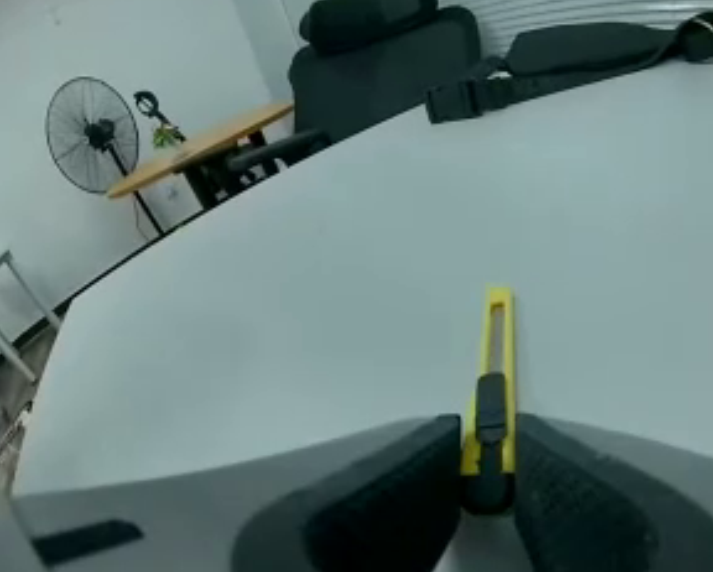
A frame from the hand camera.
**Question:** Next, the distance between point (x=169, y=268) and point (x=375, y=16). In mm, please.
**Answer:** roughly 850 mm

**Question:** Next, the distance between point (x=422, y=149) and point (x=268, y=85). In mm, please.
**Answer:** roughly 2984 mm

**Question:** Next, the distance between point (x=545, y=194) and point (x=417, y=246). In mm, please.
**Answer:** roughly 94 mm

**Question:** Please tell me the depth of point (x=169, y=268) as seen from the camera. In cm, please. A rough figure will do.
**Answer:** roughly 40 cm

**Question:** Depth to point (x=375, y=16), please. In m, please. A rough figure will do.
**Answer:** roughly 0.86 m

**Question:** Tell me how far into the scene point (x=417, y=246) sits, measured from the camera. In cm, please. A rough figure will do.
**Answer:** roughly 24 cm

